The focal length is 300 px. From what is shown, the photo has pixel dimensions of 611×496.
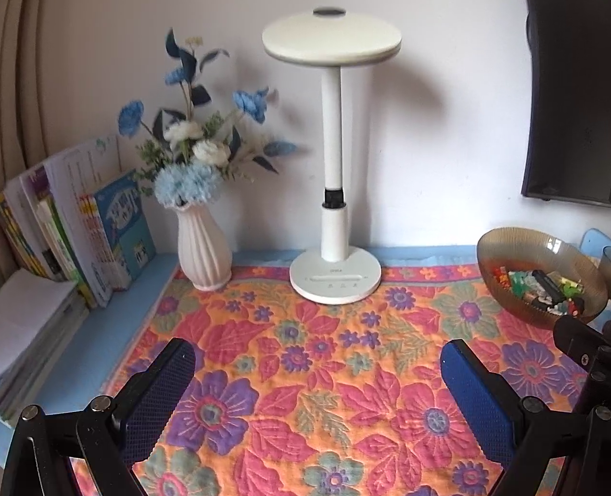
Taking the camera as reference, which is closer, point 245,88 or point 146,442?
point 146,442

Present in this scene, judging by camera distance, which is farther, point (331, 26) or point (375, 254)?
point (375, 254)

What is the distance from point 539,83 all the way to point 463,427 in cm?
52.6

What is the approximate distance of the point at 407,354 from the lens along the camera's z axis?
34.6 cm

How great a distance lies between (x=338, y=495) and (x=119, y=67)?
0.759 m

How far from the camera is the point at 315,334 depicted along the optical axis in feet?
1.290

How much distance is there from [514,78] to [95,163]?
830mm

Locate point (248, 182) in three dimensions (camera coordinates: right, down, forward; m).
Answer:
(-0.108, -0.125, 0.550)

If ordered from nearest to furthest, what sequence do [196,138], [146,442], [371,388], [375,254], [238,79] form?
[146,442] < [371,388] < [196,138] < [238,79] < [375,254]

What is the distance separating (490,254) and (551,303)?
157mm

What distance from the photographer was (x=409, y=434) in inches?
9.75

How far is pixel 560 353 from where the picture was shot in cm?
28.6

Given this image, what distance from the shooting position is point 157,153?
43.9 cm

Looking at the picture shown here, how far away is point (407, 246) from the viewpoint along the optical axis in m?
0.596

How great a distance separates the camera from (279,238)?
60.6cm

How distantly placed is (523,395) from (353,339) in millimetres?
242

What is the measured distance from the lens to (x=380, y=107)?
1.539 feet

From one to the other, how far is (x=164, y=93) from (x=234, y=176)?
24.0 cm

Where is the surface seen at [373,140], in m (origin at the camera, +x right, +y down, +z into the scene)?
(0.121, -0.195, 0.499)

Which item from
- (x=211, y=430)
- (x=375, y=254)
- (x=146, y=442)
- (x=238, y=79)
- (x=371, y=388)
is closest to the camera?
(x=146, y=442)

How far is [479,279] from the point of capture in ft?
1.511

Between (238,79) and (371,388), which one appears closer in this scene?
(371,388)

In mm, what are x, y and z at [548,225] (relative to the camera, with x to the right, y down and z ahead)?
(594, -61, 542)
